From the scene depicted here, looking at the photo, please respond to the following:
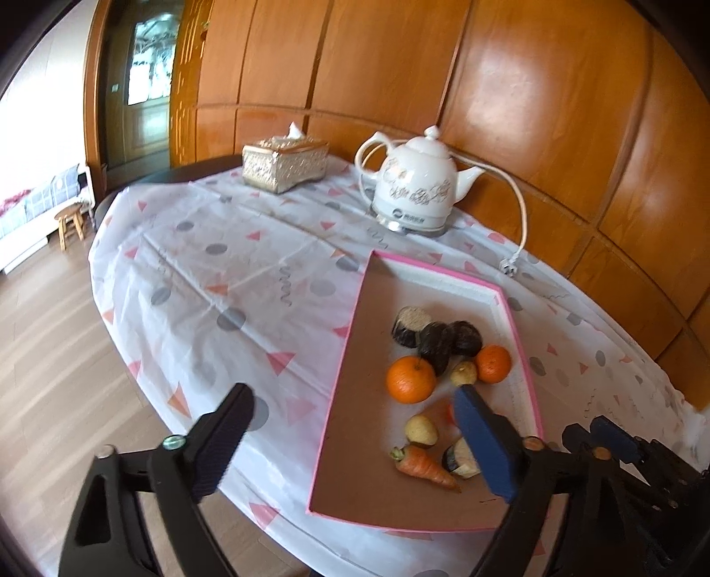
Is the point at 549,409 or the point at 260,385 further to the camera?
the point at 549,409

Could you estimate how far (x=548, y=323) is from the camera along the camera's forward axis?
0.355 metres

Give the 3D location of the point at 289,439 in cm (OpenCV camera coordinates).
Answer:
(-4.7, 9.8, 18.4)

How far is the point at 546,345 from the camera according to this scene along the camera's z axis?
0.318 metres

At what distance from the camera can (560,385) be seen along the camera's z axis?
270 mm

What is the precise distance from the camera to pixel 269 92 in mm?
640

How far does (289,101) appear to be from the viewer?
624mm

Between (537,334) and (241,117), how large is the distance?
1.082 m

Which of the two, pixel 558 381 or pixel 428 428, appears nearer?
pixel 428 428

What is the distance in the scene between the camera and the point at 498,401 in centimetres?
23.6

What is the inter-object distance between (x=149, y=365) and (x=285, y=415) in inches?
6.16

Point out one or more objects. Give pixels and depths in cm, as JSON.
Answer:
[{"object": "white ceramic electric kettle", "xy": [417, 184], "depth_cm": 40.6}, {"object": "ornate gold tissue box", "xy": [283, 164], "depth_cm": 47.2}, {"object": "white patterned plastic tablecloth", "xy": [212, 275], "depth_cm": 29.6}]

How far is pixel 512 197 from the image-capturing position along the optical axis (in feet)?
1.492

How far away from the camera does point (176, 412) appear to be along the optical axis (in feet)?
0.646

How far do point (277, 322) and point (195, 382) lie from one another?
10.0cm

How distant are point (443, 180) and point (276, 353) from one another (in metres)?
0.376

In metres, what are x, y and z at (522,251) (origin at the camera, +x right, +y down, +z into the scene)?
(0.347, -0.116, 0.473)

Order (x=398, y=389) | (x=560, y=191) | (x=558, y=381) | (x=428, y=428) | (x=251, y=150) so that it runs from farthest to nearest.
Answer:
(x=251, y=150), (x=560, y=191), (x=558, y=381), (x=398, y=389), (x=428, y=428)
